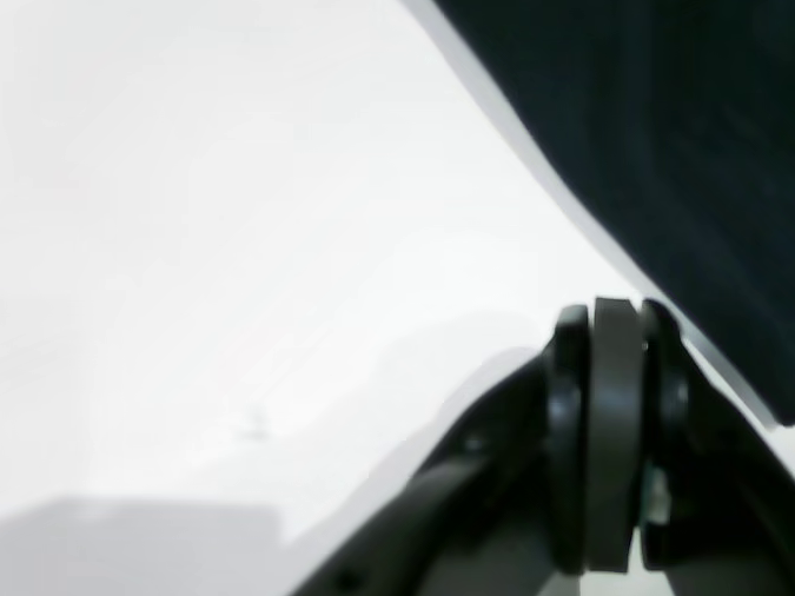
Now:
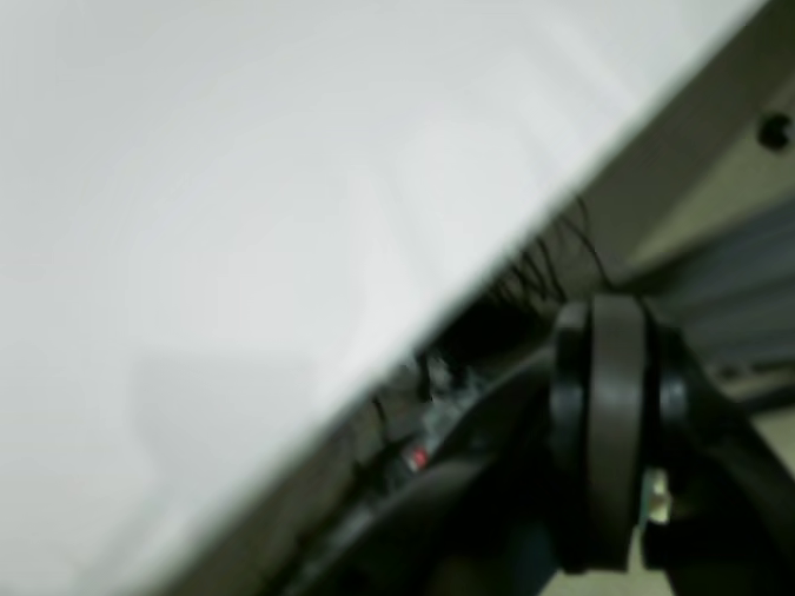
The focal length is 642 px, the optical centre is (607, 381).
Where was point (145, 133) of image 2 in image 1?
out of view
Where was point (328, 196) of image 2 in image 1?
out of view
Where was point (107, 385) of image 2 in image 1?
out of view
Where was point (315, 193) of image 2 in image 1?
out of view
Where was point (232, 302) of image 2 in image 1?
out of view
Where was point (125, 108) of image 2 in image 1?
out of view
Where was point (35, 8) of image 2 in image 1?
out of view
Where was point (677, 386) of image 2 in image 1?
on the gripper
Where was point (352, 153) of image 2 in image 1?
out of view
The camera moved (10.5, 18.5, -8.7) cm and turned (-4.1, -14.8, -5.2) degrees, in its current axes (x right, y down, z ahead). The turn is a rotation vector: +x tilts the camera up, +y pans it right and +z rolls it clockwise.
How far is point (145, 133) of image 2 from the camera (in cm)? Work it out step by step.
Same point in image 1: out of view, so can't triangulate
Estimated depth ≈ 20.5 cm
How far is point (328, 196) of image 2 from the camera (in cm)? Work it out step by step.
Same point in image 1: out of view, so can't triangulate
Estimated depth ≈ 22.2 cm
